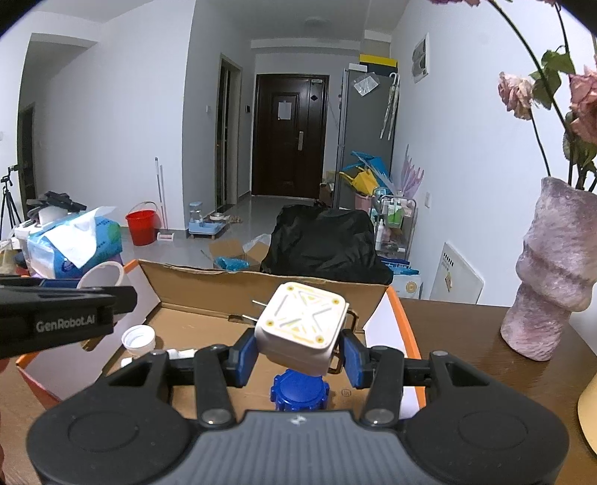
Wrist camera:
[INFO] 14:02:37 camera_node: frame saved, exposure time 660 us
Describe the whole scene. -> A black gripper holds a white, rounded square object above an open cardboard box on a brown table, with a blue round item inside the box. A vase of pink flowers stands to the right, and a black bag sits behind the box. Beyond the table is a white-walled room with a red bucket, assorted household items and a dark door at the far end.
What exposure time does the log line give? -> The log line gives an exposure time of 660 us.
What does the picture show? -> It shows a black gripper holding a white object over an open box on a table, in a home-like room with a dark door in the background.
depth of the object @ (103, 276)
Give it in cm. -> Approximately 17.7cm.
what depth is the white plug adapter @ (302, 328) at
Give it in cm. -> Depth: 12.8cm.
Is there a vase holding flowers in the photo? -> Yes, a textured vase with pink flowers stands on the right.
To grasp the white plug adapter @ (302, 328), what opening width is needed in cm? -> Probably around 3.8cm.
